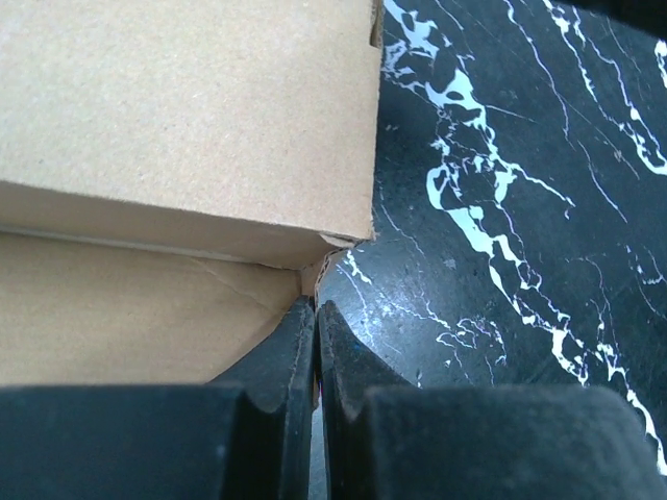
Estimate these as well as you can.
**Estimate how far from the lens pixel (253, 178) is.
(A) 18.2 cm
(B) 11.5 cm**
(B)

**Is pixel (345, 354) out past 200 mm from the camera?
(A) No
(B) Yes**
(A)

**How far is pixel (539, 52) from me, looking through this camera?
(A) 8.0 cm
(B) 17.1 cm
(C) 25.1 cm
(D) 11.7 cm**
(C)

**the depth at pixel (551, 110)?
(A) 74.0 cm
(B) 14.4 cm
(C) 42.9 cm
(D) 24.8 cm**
(D)

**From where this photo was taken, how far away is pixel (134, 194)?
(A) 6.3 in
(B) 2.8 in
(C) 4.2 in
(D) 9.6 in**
(C)

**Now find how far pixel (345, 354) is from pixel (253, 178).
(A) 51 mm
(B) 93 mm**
(A)

